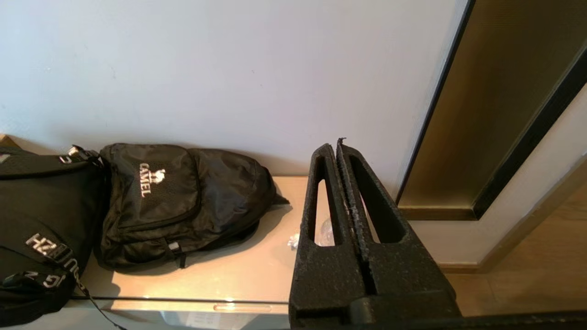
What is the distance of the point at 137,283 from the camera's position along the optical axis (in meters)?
0.674

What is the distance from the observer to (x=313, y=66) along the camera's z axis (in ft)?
2.027

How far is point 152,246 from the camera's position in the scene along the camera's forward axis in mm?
653

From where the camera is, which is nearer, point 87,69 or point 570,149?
point 87,69

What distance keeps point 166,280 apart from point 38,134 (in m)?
0.548

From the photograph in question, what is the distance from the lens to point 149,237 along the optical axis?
2.148ft

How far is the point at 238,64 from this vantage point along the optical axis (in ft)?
2.032

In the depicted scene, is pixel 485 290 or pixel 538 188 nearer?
pixel 538 188

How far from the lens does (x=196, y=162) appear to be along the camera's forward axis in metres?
0.765

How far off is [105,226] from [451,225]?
3.987 ft

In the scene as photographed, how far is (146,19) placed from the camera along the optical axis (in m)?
0.555

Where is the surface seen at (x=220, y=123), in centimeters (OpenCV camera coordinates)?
(-18.7, -11.1, 74.4)

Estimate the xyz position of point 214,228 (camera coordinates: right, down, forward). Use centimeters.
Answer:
(-18.7, 14.0, 68.3)

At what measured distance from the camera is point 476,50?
584 mm

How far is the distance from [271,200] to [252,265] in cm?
15.8

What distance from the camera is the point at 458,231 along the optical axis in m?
1.254

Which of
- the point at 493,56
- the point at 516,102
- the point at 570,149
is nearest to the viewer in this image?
the point at 493,56

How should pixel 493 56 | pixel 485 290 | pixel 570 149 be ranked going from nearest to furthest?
pixel 493 56 < pixel 570 149 < pixel 485 290

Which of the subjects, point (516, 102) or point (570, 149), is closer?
point (516, 102)

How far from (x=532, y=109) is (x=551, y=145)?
196mm

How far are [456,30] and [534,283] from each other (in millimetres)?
1690

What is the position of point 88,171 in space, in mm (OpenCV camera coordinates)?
(-506, 9, 717)

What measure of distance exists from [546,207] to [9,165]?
1.632m
